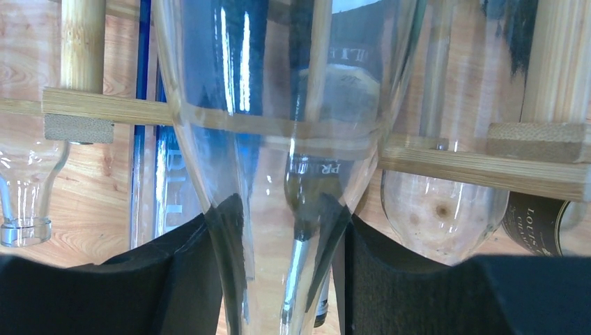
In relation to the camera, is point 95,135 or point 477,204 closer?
point 95,135

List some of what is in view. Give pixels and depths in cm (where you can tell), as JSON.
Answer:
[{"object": "labelled bottle", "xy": [537, 216], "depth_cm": 21.0}, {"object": "clear wine bottle", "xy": [279, 139]}]

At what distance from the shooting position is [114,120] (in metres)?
0.106

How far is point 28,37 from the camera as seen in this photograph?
0.393 meters

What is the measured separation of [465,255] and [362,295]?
0.390 feet

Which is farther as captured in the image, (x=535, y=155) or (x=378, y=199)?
(x=378, y=199)

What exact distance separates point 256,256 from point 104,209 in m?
0.360

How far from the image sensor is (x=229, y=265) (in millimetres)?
110

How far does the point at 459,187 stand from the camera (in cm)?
15.2

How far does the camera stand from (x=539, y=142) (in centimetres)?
7.4

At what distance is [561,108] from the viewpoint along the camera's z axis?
73 millimetres

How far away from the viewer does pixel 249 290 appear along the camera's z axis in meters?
0.112

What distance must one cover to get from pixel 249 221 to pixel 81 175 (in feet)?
1.260

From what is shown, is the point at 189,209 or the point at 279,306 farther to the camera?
the point at 189,209

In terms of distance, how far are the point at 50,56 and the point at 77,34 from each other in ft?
1.275

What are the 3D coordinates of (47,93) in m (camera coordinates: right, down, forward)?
(-0.080, -0.023, 0.097)

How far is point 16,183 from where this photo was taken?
8.72 inches

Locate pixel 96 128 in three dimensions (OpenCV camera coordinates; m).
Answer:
(-0.068, -0.013, 0.103)
